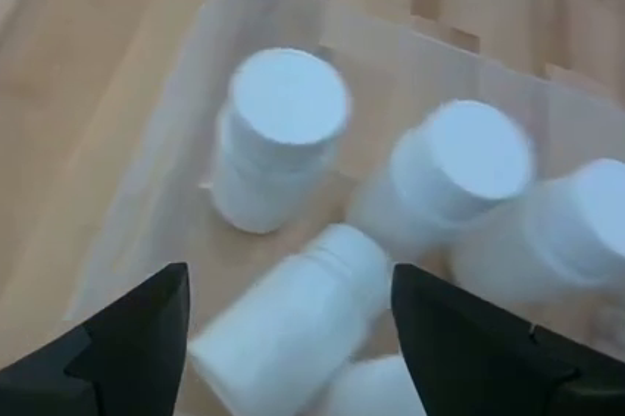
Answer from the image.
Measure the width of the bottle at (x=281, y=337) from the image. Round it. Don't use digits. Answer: four centimetres
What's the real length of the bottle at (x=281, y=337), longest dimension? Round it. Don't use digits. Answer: eight centimetres
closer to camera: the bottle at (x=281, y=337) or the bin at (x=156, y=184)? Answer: the bottle
